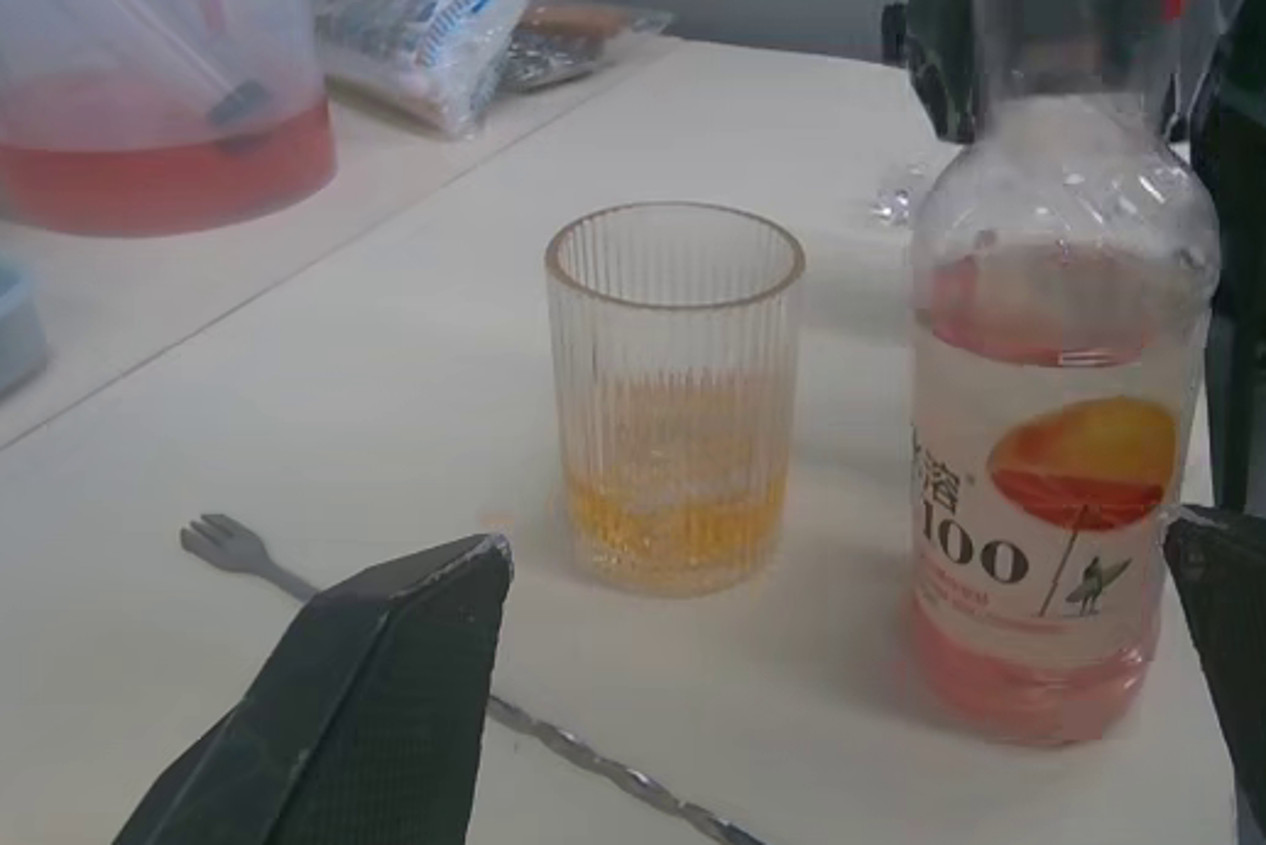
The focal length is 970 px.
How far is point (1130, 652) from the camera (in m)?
0.231
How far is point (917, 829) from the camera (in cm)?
22.3
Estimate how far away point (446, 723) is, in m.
0.080
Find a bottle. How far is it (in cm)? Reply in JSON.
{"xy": [1068, 255], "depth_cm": 18.1}
